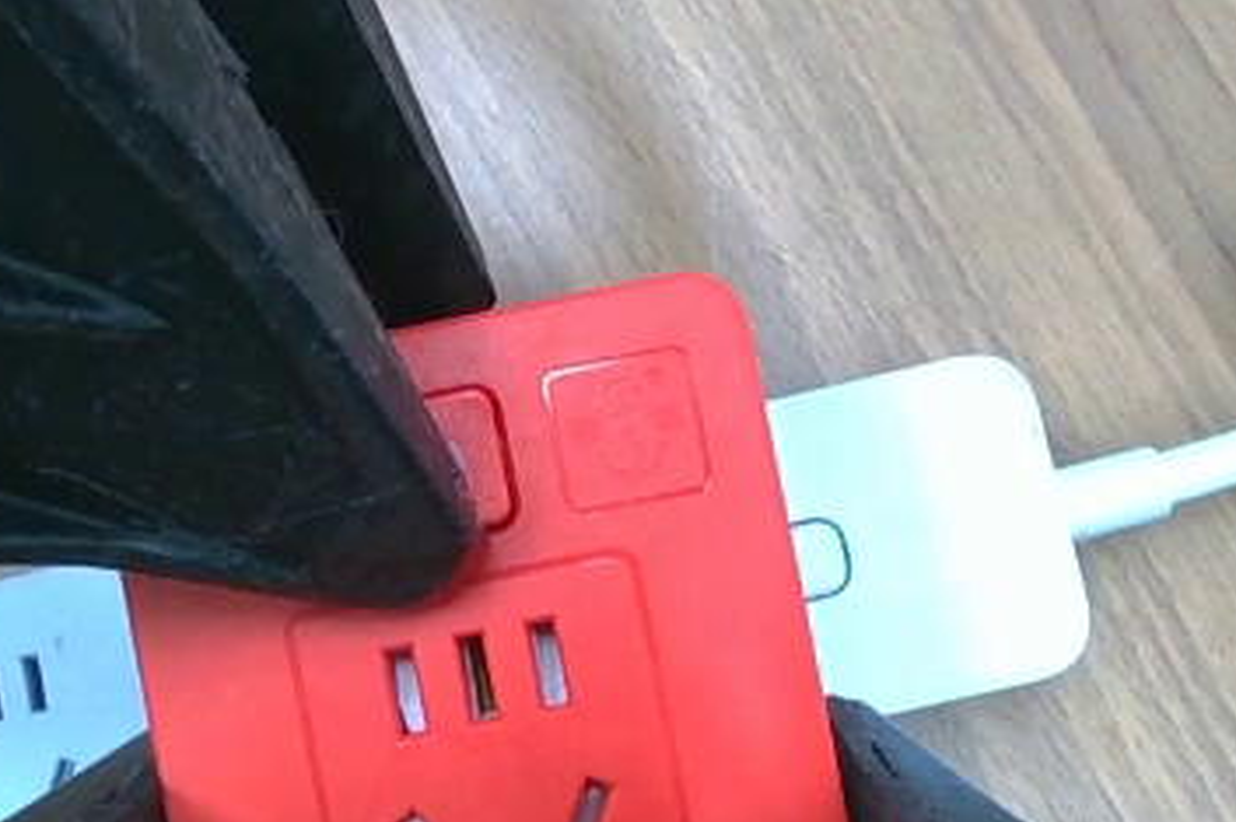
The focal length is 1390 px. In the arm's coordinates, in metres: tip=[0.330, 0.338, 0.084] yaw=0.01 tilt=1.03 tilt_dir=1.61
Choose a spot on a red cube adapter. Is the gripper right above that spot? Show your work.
Red cube adapter: at (558, 771)
Where the gripper would land: (522, 741)
Offset right in the picture ≈ 0.006 m
Offset up in the picture ≈ -0.003 m
Picture right, in the arm's axes = (cos(yaw), sin(yaw)) = (cos(0.01), sin(0.01)) = (1.000, 0.010)
Picture up, in the arm's axes = (-sin(yaw), cos(yaw)) = (-0.010, 1.000)
Move = offset right × picture right + offset up × picture up = 0.006 × (1.000, 0.010) + (-0.003) × (-0.010, 1.000) = (0.006, -0.003) m
Goal = tip + move = (0.330, 0.338) + (0.006, -0.003) = (0.336, 0.335) m
Distance to move = √(0.006² + (-0.003)²) = 0.007 m
Lined up (within 0.02 m)? 0.007 < 0.02, so yes
